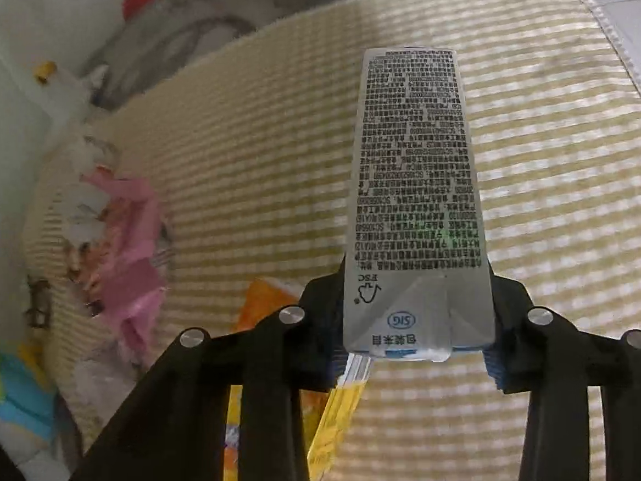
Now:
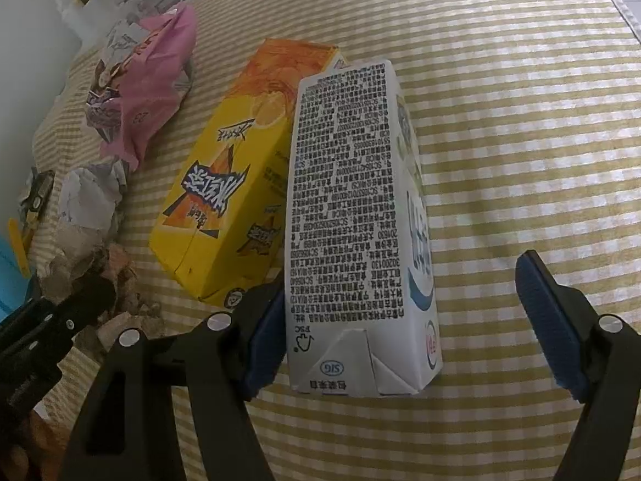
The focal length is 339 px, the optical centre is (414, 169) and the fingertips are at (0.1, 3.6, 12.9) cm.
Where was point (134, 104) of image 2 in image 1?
[122, 313]
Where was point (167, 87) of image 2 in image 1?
[148, 280]
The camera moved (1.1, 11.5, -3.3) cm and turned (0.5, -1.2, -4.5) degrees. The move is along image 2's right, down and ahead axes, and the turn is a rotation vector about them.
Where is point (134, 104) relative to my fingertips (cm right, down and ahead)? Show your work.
In image 1: (122, 313)
Lens distortion: too large to triangulate
Depth ≈ 16.6 cm
Right of the camera ≈ -18.8 cm
Down from the camera ≈ -4.4 cm
Offset = (right, down, depth) - fingertips = (-18.8, -4.4, 16.6) - (0.1, 3.6, 12.9) = (-18.9, -8.0, 3.7) cm
Is that point where the fingertips would close? no
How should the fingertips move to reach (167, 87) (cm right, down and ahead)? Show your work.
In image 1: (148, 280)
Lens distortion: too large to triangulate
Depth ≈ 19.1 cm
Right of the camera ≈ -17.8 cm
Down from the camera ≈ -6.0 cm
Offset = (right, down, depth) - fingertips = (-17.8, -6.0, 19.1) - (0.1, 3.6, 12.9) = (-17.9, -9.6, 6.2) cm
Is that point where the fingertips would close? no
